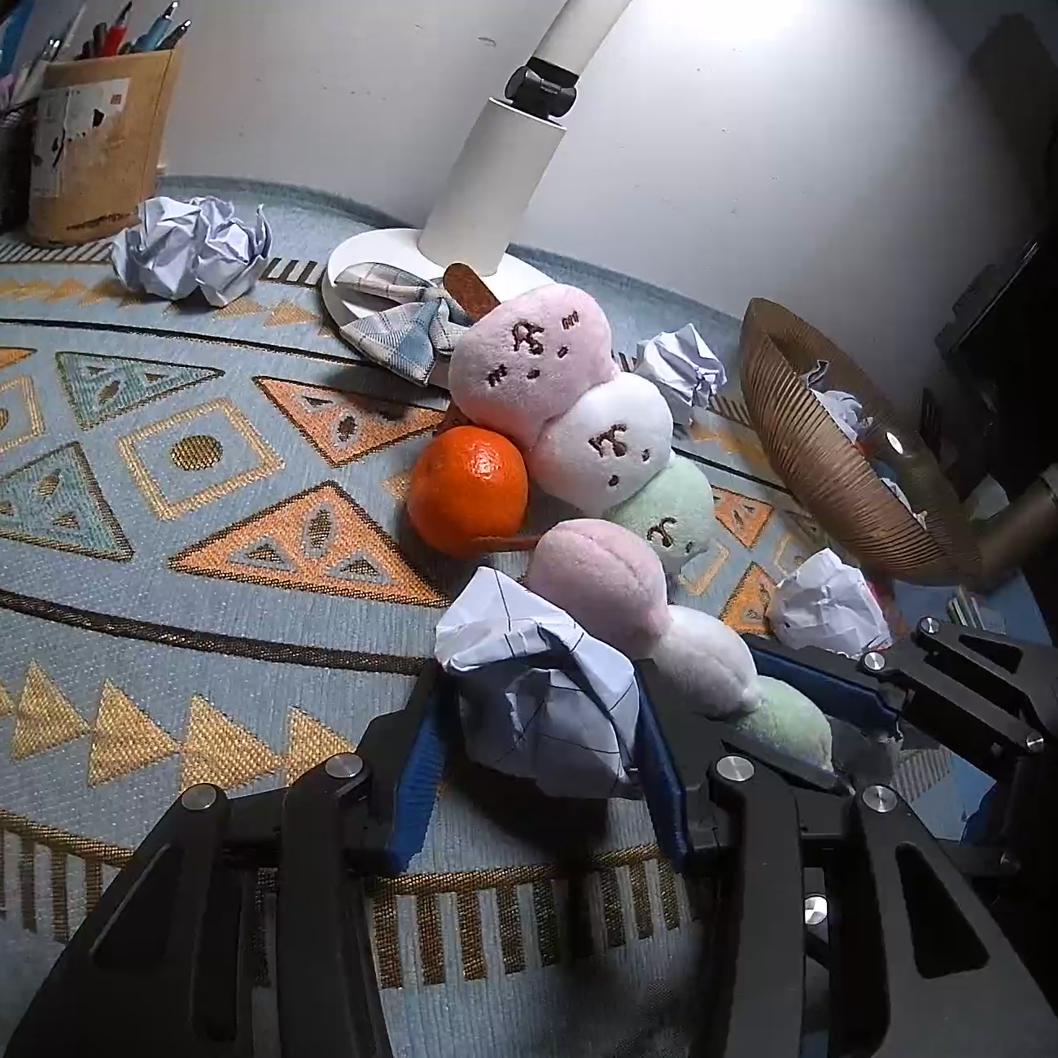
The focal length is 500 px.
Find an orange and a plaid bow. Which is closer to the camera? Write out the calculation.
Orange: pixel (466, 490), depth ≈ 13.7 cm
Plaid bow: pixel (399, 316), depth ≈ 17.7 cm
Compare the depths: 13.7 < 17.7
Closer: orange
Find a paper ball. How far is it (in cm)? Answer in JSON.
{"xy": [542, 692], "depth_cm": 9.4}
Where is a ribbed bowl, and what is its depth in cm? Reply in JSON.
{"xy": [827, 455], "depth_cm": 23.2}
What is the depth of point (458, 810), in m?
0.12
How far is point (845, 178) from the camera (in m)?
0.26
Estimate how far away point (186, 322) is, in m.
0.16
